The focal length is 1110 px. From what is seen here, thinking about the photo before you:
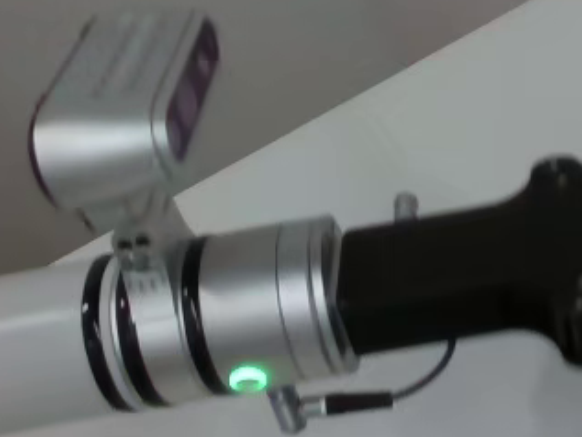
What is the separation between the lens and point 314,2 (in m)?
1.431

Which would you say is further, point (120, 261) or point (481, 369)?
point (481, 369)

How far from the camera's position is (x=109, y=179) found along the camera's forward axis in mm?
341

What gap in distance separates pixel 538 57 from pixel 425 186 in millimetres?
133

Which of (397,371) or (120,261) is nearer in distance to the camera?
(120,261)

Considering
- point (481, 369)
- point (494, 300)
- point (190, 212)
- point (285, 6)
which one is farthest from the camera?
point (285, 6)

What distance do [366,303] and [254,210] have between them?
15.64 inches

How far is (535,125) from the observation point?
0.682m

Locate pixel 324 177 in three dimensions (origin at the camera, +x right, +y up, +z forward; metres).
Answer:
(0.021, 0.027, 0.733)

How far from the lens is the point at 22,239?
1.482 metres

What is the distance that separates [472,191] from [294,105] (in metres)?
0.881

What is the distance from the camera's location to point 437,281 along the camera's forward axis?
13.39 inches

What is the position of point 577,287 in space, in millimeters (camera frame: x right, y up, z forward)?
(83, -20, 319)

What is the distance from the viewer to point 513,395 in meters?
0.533

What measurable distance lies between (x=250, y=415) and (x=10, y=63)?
0.848 meters

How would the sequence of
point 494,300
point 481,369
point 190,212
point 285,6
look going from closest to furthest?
point 494,300 → point 481,369 → point 190,212 → point 285,6

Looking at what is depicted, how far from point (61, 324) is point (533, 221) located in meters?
0.152

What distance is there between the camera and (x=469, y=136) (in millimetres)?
700

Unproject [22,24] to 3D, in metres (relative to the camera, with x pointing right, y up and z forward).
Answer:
(-0.304, 0.223, 1.314)

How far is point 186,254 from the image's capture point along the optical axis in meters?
0.367

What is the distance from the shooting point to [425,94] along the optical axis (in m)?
0.757

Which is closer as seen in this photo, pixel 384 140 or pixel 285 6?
pixel 384 140

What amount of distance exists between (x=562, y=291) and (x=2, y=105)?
113.7 cm
